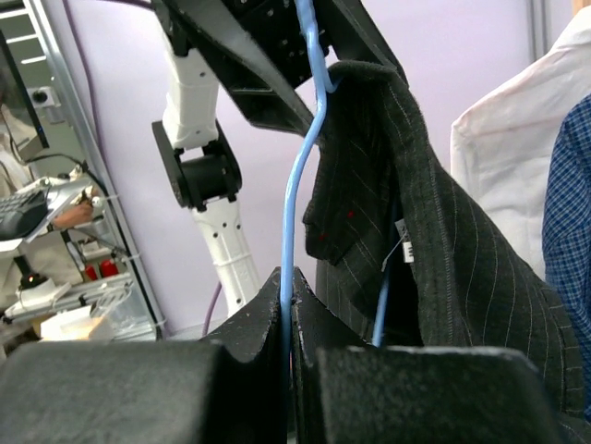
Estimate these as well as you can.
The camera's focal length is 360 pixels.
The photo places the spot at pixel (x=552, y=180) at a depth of 13.5 inches.
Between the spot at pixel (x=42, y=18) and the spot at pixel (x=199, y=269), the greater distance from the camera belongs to the spot at pixel (x=199, y=269).
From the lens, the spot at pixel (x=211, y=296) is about 34.1 inches away.
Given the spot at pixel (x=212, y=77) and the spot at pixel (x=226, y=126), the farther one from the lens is the spot at pixel (x=226, y=126).
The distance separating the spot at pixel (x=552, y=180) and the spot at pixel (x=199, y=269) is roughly 27.8 inches.
